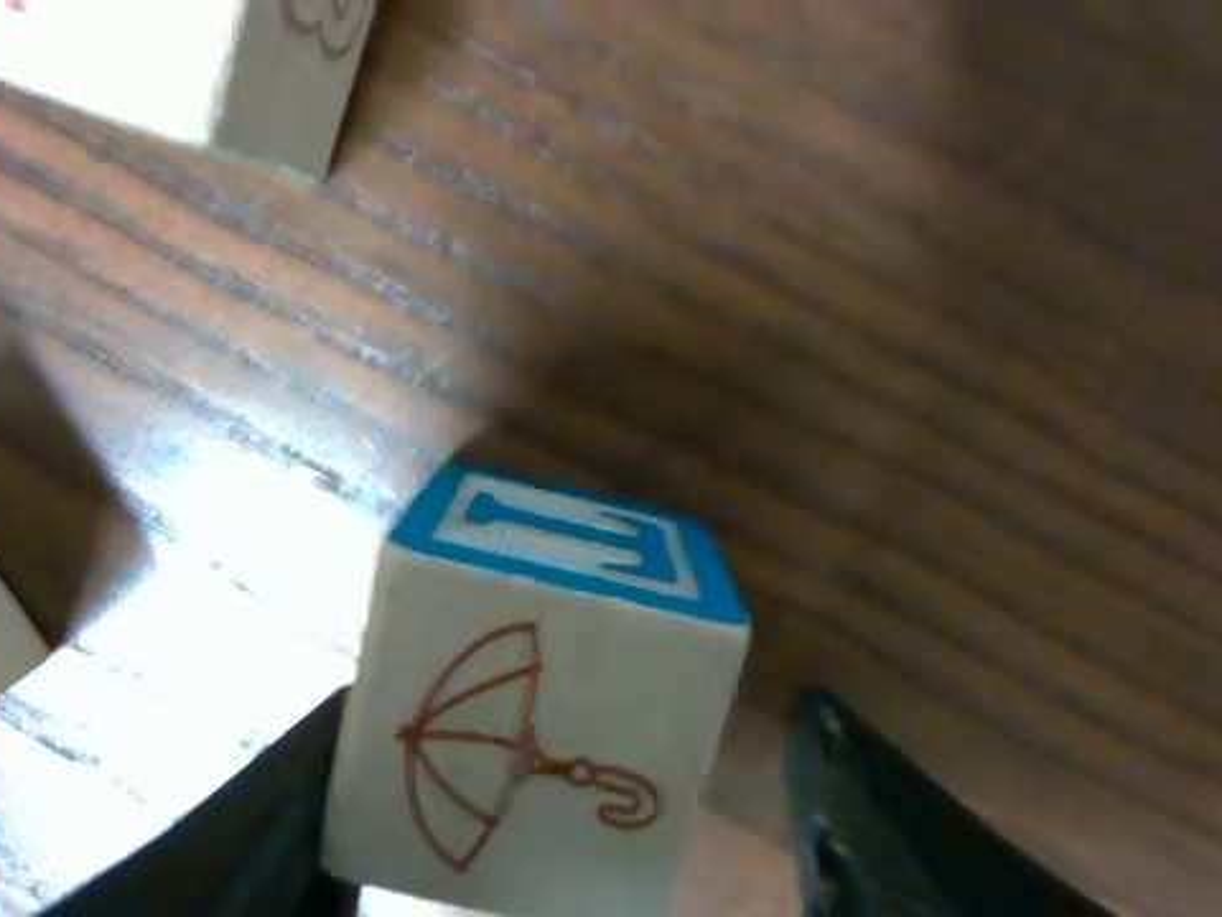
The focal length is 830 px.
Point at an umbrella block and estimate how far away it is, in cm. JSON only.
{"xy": [561, 627], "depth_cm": 6.5}
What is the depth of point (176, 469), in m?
0.093
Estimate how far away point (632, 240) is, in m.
0.086
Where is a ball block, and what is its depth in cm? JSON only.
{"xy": [222, 75], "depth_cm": 5.6}
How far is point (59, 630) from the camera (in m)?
0.097
